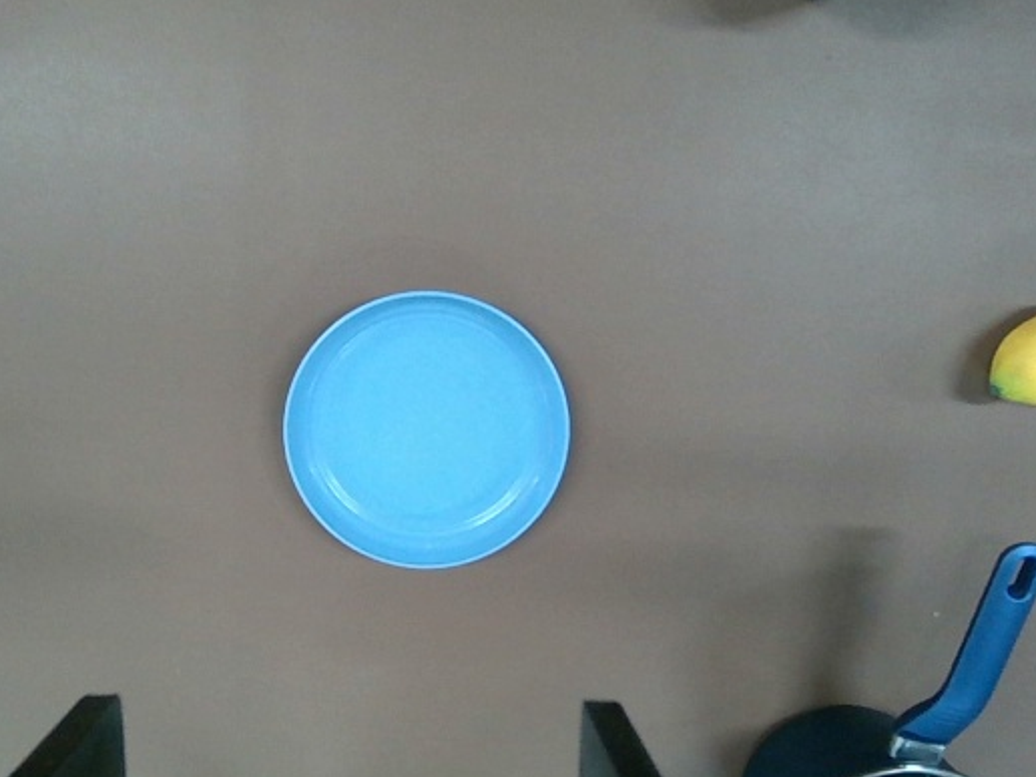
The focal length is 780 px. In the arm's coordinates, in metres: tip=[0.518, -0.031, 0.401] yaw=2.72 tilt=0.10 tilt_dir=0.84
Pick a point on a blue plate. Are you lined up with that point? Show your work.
Blue plate: at (426, 408)
Spot straight below the gripper: (407, 400)
Error right in the picture ≈ 0.014 m
Error up in the picture ≈ -0.007 m
Picture right, in the arm's axes = (cos(yaw), sin(yaw)) = (cos(2.72), sin(2.72)) = (-0.912, 0.409)
Picture up, in the arm's axes = (-sin(yaw), cos(yaw)) = (-0.409, -0.912)
Move = error right × picture right + error up × picture up = 0.014 × (-0.912, 0.409) + (-0.007) × (-0.409, -0.912) = (-0.010, 0.012) m
Target = tip + move = (0.518, -0.031) + (-0.010, 0.012) = (0.508, -0.019) m
Distance to move = √((-0.010)² + 0.012²) = 0.016 m
Lined up (within 0.02 m)? 0.016 < 0.02, so yes
